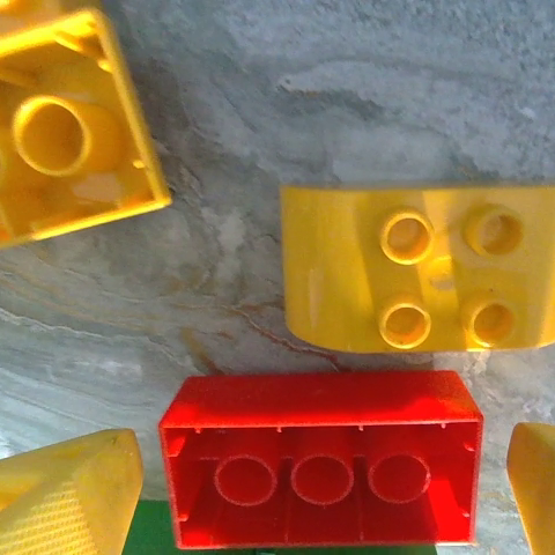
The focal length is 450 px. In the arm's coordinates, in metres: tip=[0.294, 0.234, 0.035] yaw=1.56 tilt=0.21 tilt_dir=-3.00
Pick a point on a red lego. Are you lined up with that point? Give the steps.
Red lego: pixel (359, 457)
Going straight down, the gripper lands at: (325, 448)
Offset right in the image ≈ 0.007 m
Offset up in the image ≈ -0.004 m
Image right, in the arm's axes = (cos(yaw), sin(yaw)) = (cos(1.56), sin(1.56)) = (0.011, 1.000)
Image up, in the arm's axes = (-sin(yaw), cos(yaw)) = (-1.000, 0.011)
Move = offset right × image right + offset up × image up = 0.007 × (0.011, 1.000) + (-0.004) × (-1.000, 0.011) = (0.004, 0.007) m
Goal = tip + move = (0.294, 0.234) + (0.004, 0.007) = (0.298, 0.241) m
Distance to move = √(0.004² + 0.007²) = 0.008 m
Lined up (within 0.02 m)? 0.008 < 0.02, so yes
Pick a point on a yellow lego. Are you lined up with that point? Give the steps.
Yellow lego: pixel (409, 266)
Going straight down, the gripper lands at: (325, 448)
Offset right in the image ≈ 0.016 m
Offset up in the image ≈ 0.039 m
Image right, in the arm's axes = (cos(yaw), sin(yaw)) = (cos(1.56), sin(1.56)) = (0.011, 1.000)
Image up, in the arm's axes = (-sin(yaw), cos(yaw)) = (-1.000, 0.011)
Move = offset right × image right + offset up × image up = 0.016 × (0.011, 1.000) + 0.039 × (-1.000, 0.011) = (-0.039, 0.016) m
Goal = tip + move = (0.294, 0.234) + (-0.039, 0.016) = (0.255, 0.250) m
Distance to move = √((-0.039)² + 0.016²) = 0.042 m
Lined up (within 0.02 m)? 0.042 ≥ 0.02, so no
